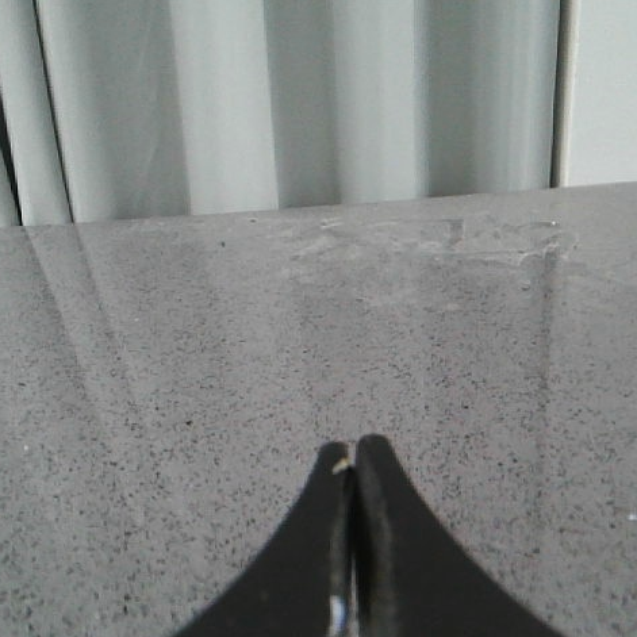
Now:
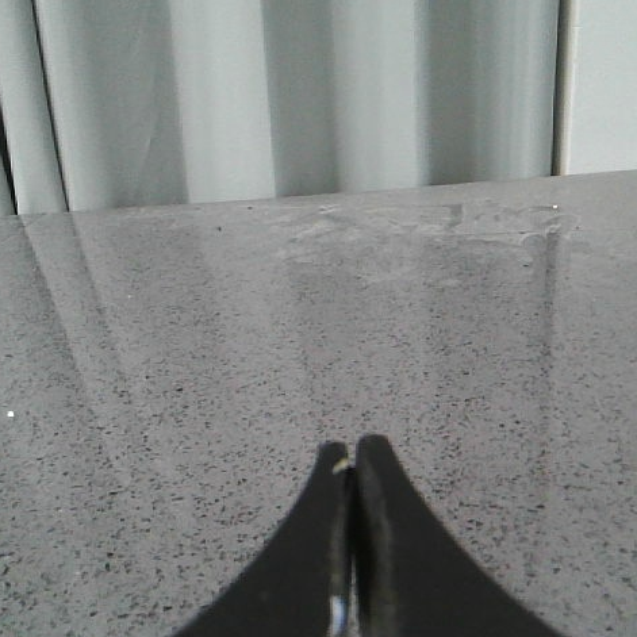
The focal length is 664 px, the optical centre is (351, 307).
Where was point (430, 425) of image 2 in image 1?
[431, 463]
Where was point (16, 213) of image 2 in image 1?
[22, 224]
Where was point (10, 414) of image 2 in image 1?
[25, 448]
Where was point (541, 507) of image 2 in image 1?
[537, 552]
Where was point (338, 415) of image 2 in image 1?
hidden
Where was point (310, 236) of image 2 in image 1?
[312, 253]
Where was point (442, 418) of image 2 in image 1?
[443, 456]
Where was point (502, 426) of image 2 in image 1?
[500, 465]
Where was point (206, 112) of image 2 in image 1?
[209, 126]
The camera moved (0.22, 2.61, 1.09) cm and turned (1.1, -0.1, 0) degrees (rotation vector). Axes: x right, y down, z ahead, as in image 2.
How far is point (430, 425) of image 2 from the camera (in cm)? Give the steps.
In image 1: (431, 463)
Lens distortion: small
Without the rotation = (431, 463) rotated by (-1.1, 0.1, 0) degrees = (433, 477)
Parallax in y = 477 − 425 = 52 px
Pixels from centre = 477 − 307 = 170 px
Depth = (focal length × move down − pixels from centre × move ahead) / parallax = (664 × 2.61 − 170 × 1.09) / 52 = (1733.04 − 185.3) / 52 = 1547.74 / 52 = 29.8 cm
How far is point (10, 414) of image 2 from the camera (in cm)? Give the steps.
In image 1: (25, 448)
Lens distortion: small
Without the rotation = (25, 448) rotated by (-1.1, 0.1, 0) degrees = (25, 461)
Parallax in y = 461 − 414 = 47 px
Pixels from centre = 461 − 307 = 154 px
Depth = (focal length × move down − pixels from centre × move ahead) / parallax = (664 × 2.61 − 154 × 1.09) / 47 = (1733.04 − 167.86) / 47 = 1565.18 / 47 = 33.3 cm
